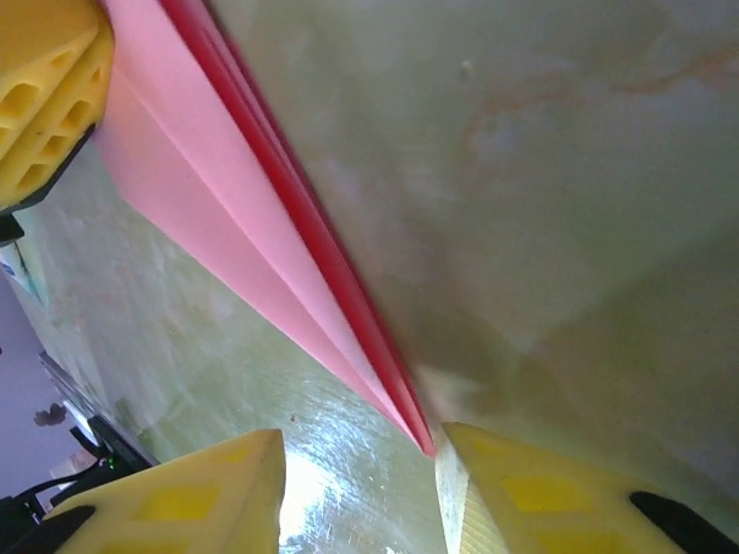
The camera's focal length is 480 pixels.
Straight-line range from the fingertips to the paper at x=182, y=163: 8.6 centimeters.
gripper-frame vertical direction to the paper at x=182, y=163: Up.
